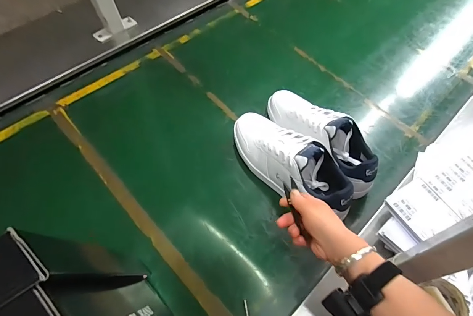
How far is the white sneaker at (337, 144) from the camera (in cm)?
61.4
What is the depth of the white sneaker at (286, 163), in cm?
57.5
